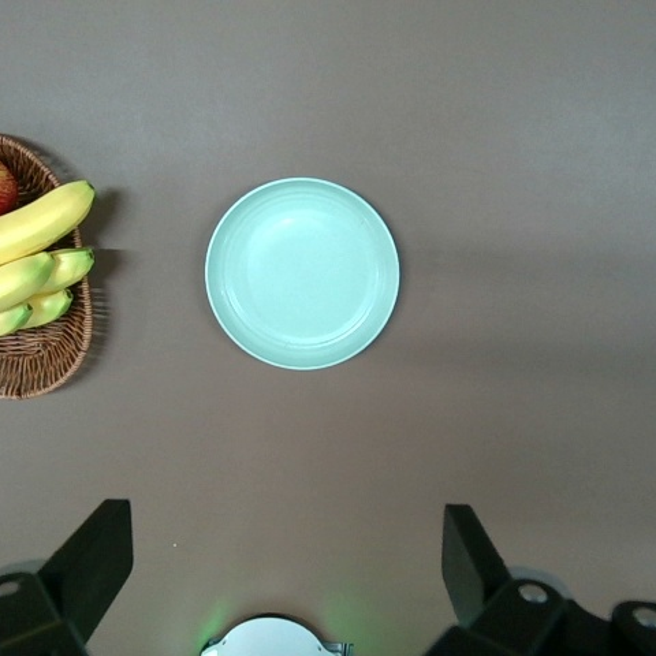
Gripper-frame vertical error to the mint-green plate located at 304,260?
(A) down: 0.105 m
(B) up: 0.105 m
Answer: (B)
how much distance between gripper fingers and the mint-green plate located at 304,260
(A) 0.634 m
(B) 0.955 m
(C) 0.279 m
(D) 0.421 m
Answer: (D)
